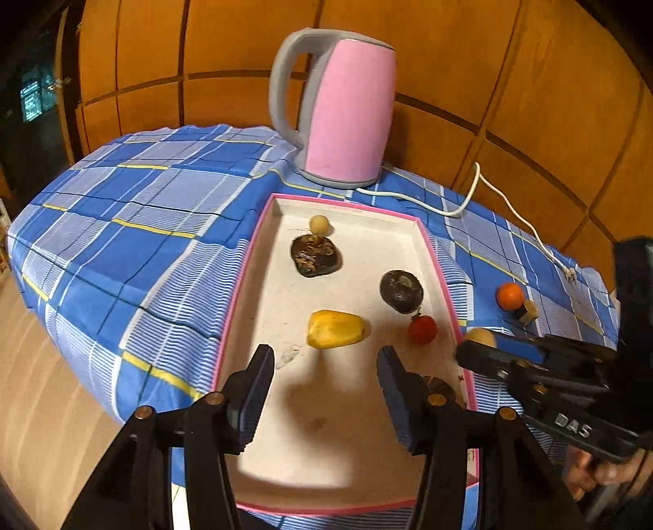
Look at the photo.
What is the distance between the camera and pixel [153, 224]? 265 millimetres
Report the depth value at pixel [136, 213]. 274 millimetres
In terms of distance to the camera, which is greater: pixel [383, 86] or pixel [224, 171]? pixel [224, 171]
